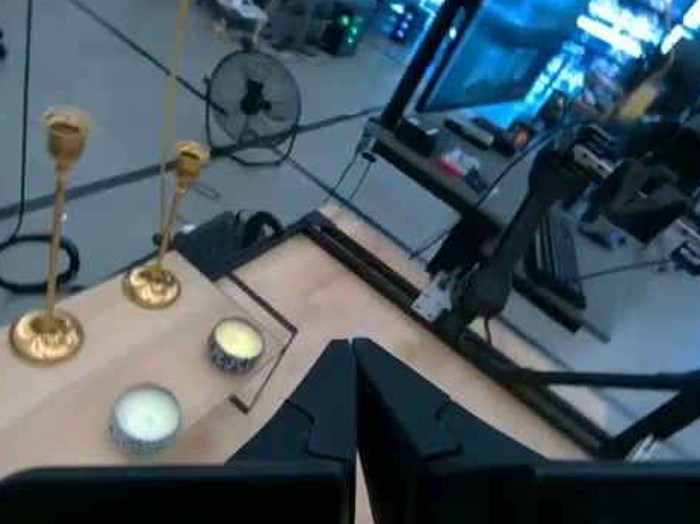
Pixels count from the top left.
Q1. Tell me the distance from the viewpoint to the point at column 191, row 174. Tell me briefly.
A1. Looks like 0.46 meters.

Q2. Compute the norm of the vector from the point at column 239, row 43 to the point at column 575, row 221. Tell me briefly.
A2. 3.50 meters

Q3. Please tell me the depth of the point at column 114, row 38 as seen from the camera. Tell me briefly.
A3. Roughly 3.15 meters.

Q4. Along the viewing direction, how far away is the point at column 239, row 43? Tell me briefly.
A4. Maybe 4.13 meters.

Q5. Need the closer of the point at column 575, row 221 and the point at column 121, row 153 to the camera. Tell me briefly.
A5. The point at column 575, row 221 is in front.

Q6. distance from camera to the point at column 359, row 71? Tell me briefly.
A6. Looks like 5.01 meters.

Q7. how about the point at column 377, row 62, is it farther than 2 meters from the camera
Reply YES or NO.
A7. YES

